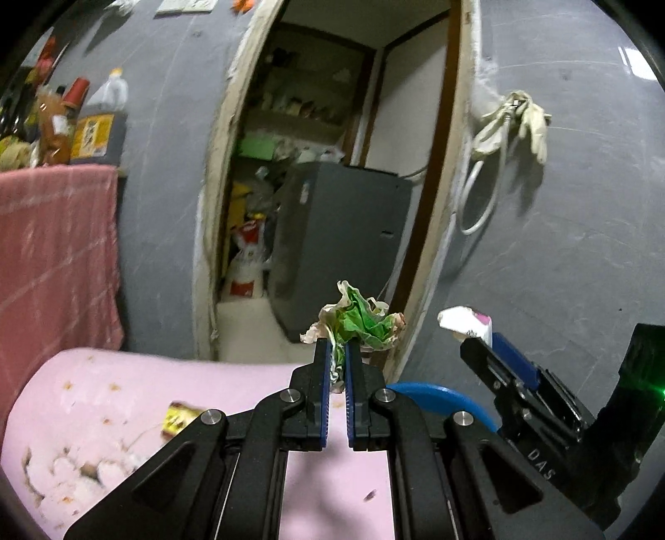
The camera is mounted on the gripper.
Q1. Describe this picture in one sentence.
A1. A black two-jawed gripper holds a crumpled green and whitish item above a pink floral surface, with a doorway and gray walls behind it.

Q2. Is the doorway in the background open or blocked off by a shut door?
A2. It is open

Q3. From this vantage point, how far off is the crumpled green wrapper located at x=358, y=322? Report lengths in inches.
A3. 4.6 inches

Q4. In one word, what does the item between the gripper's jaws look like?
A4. Wrapper

